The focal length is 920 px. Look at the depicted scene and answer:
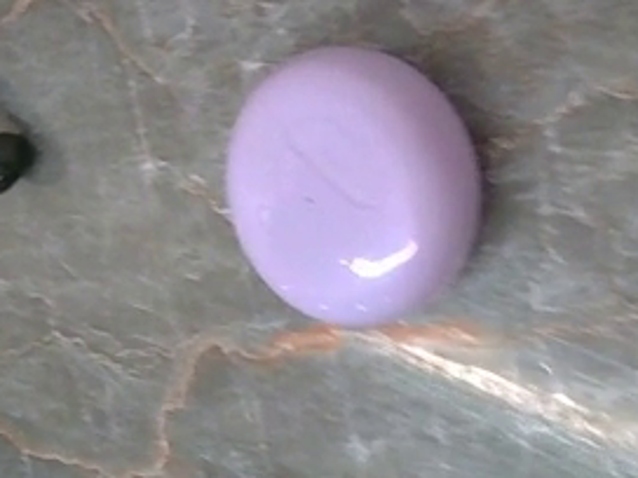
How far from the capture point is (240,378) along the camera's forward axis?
0.685 feet

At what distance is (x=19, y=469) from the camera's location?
27.4 centimetres

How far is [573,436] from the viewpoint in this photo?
159mm

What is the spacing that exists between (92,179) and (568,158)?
12.1cm

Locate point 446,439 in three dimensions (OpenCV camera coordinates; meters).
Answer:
(0.025, 0.039, 0.176)

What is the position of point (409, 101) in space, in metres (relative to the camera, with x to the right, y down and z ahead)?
(0.015, -0.022, 0.148)

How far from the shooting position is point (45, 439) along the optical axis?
261mm

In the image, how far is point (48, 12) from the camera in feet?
0.732

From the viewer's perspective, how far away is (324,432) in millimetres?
196

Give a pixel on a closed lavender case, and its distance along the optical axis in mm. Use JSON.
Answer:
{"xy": [353, 183], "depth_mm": 154}

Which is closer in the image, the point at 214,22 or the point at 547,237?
the point at 547,237

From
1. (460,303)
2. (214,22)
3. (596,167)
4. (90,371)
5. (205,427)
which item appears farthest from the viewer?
(90,371)

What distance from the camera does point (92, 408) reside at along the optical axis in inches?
9.66

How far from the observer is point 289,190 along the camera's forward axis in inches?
6.41

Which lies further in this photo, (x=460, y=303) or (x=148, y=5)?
(x=148, y=5)

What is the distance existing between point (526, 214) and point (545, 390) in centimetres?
3.2

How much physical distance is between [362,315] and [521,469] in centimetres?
4.2

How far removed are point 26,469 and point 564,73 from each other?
0.198m
